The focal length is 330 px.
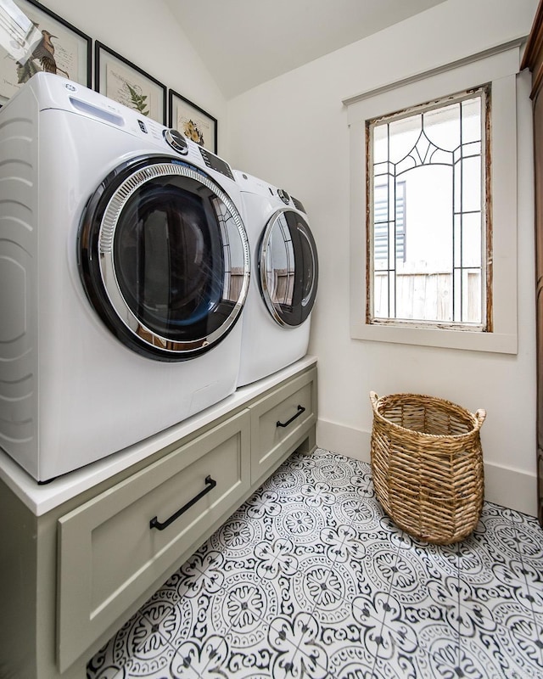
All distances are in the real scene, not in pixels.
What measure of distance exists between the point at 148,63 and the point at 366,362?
1904 millimetres

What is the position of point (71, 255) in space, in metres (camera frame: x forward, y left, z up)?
(0.70, 0.43, 0.18)

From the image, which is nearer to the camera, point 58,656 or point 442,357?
point 58,656

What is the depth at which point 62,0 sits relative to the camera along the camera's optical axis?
131 centimetres

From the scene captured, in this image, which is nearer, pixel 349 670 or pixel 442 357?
pixel 349 670

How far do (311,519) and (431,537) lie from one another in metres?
0.45

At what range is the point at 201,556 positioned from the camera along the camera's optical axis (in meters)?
1.18

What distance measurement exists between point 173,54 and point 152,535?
7.46ft

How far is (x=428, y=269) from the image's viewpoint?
165cm

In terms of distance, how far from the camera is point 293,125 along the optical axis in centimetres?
194

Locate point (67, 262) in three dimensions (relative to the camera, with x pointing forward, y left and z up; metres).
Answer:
(0.69, 0.43, 0.16)

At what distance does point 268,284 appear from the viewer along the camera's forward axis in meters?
1.33

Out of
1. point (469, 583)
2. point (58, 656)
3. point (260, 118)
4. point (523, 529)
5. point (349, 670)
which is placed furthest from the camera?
point (260, 118)

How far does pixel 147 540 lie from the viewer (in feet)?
2.92

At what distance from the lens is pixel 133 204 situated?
798 millimetres

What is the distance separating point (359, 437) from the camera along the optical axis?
5.99ft

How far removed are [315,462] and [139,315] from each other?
136 centimetres

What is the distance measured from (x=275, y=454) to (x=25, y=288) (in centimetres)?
113

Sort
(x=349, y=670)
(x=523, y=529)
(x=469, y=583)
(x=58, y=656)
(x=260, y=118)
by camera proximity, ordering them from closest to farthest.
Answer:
(x=58, y=656), (x=349, y=670), (x=469, y=583), (x=523, y=529), (x=260, y=118)

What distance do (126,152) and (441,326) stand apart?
1.48 meters

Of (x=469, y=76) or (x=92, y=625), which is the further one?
(x=469, y=76)

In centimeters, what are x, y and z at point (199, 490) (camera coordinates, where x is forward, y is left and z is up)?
(107, 23, -49)

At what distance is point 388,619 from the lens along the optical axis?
3.14 ft
